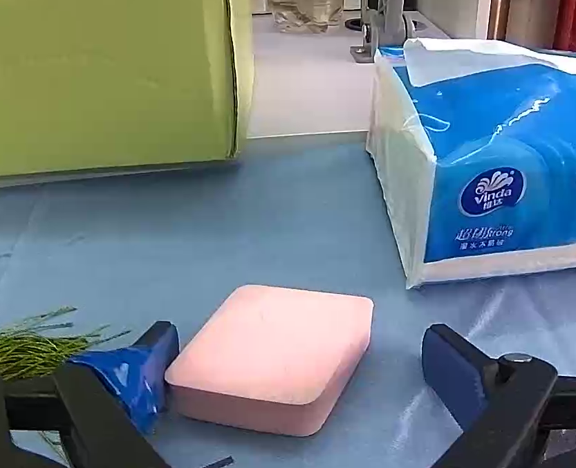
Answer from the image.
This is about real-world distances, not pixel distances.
The estimated distance from the point at (549, 176) to the point at (329, 151) is 12.2 centimetres.
The scene depth at the point at (32, 39) is 18.3 centimetres.
Looking through the camera, the point at (329, 151) is about 25.1 centimetres away.
Seen from the camera, the point at (223, 160) lies at a depth of 22.6 centimetres.
Depth-wise, the point at (275, 241) exceeds the point at (549, 176) by 5.6 centimetres.
In camera coordinates, the point at (549, 169) has a depth of 14.7 centimetres.
